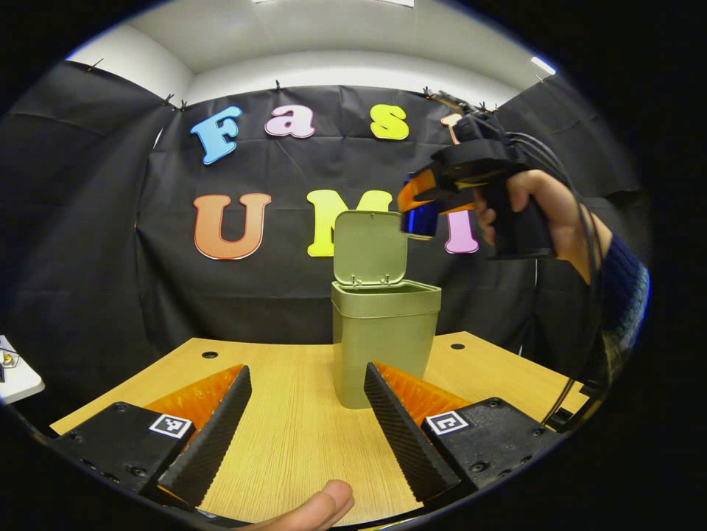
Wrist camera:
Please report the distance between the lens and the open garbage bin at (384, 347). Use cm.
36.8 cm

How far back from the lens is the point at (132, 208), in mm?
544 mm

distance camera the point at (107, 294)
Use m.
0.436 m

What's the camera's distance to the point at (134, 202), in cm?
54.8 cm

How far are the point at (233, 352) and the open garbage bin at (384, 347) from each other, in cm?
47.7 cm

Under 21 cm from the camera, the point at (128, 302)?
no

